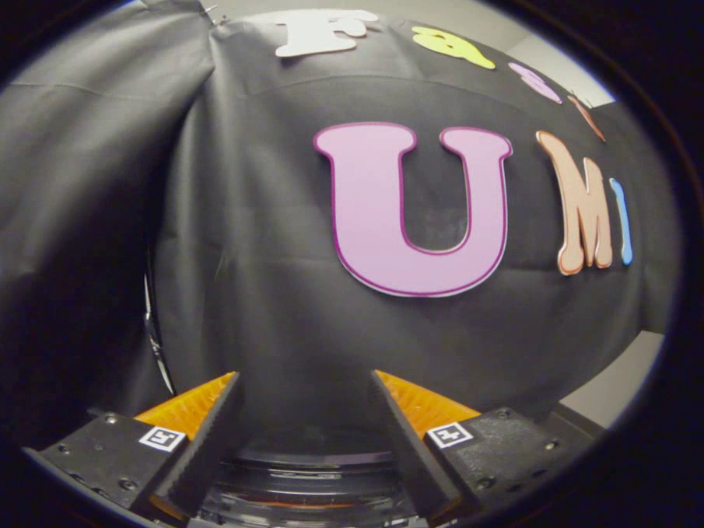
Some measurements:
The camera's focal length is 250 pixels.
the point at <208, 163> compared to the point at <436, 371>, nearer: The point at <208, 163>.
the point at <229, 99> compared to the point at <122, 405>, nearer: The point at <122, 405>.
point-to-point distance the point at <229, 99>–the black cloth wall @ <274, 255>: 330 mm.
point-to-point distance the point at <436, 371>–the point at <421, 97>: 514 mm.
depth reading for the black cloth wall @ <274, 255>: 353 mm.
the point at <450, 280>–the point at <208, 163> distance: 399 mm.
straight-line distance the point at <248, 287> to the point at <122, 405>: 280 mm.
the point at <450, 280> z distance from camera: 354 mm.
